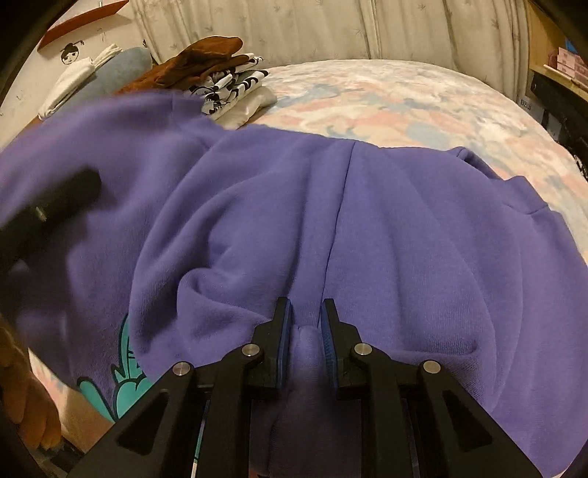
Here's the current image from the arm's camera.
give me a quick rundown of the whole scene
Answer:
A gripper with two fingers is at a large purple garment that fills most of the view and has a bit of green print showing at lower left. Behind it is a bed with a pale patterned cover and a stack of folded cloth items in brown, black-and-white and cream. Light curtains hang at the back.
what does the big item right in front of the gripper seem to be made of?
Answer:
It looks like soft fabric, probably a fleece or sweatshirt knit.
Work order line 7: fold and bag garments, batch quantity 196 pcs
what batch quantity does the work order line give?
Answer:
The batch quantity is 196 pcs.
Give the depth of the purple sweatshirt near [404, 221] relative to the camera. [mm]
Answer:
143 mm.
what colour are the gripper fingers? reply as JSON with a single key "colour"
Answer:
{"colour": "black"}
